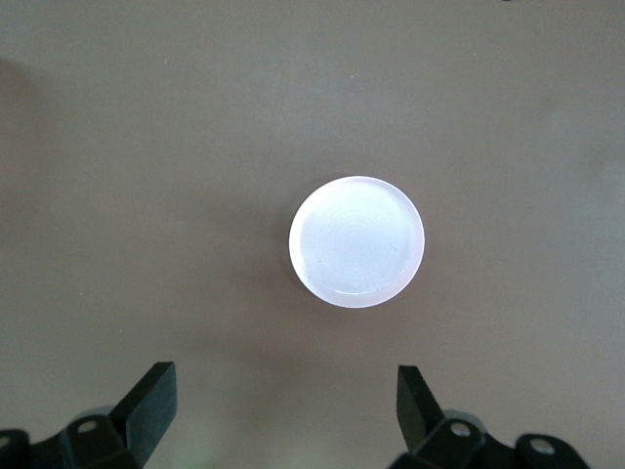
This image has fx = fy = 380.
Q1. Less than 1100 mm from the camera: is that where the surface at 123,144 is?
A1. yes

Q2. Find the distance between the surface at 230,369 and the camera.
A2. 561 mm

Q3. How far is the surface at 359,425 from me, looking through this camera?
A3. 581 mm

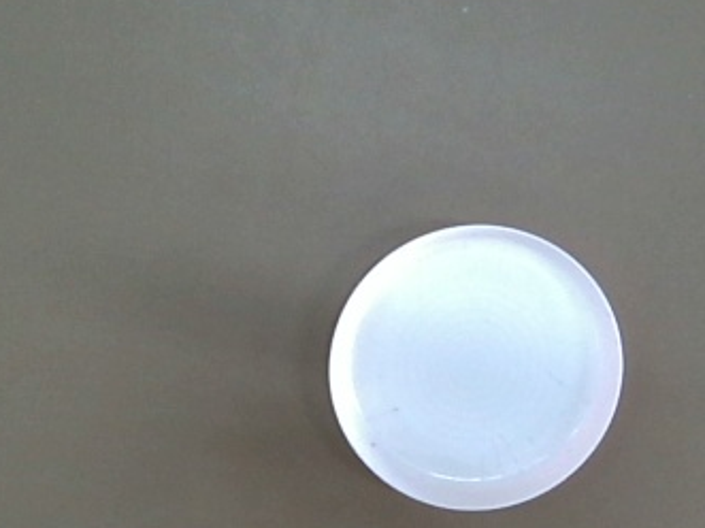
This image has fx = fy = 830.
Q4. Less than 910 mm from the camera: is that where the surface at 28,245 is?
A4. yes

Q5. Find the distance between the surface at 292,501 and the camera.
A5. 534 mm

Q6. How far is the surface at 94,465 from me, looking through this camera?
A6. 535 mm

